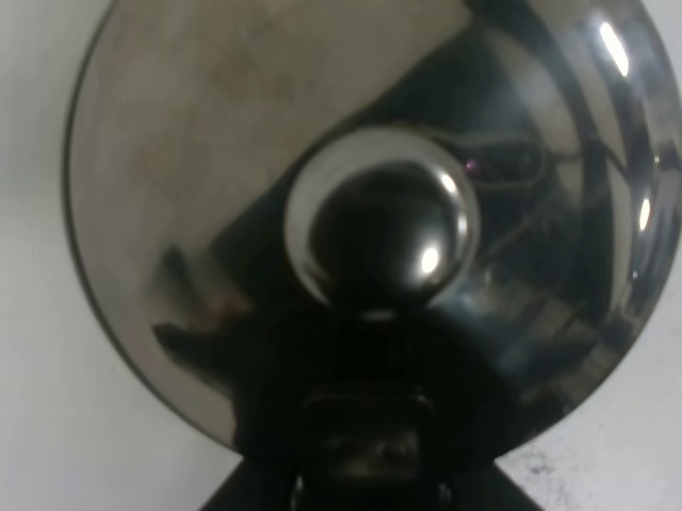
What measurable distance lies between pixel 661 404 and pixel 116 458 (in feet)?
0.526

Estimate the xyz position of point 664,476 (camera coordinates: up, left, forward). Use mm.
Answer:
(-61, -90, 185)

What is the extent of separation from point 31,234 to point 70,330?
31 mm

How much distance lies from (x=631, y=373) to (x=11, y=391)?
184 mm

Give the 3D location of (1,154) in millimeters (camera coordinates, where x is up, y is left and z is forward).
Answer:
(31, 102, 192)

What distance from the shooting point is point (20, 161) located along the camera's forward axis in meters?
0.192

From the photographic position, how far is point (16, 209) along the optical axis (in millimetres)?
194

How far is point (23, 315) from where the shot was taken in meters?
0.197

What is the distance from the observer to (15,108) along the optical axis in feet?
0.623

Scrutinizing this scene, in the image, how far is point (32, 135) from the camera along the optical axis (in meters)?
0.190

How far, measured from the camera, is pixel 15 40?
18.8 cm

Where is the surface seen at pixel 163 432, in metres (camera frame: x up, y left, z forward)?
(-0.052, 0.055, 0.197)

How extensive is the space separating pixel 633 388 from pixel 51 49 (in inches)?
7.52

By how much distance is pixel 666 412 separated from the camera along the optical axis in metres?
0.183

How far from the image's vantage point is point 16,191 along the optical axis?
19.3 cm

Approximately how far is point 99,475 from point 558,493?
0.137 metres

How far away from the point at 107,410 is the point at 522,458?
0.407 feet

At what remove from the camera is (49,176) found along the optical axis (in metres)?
0.190
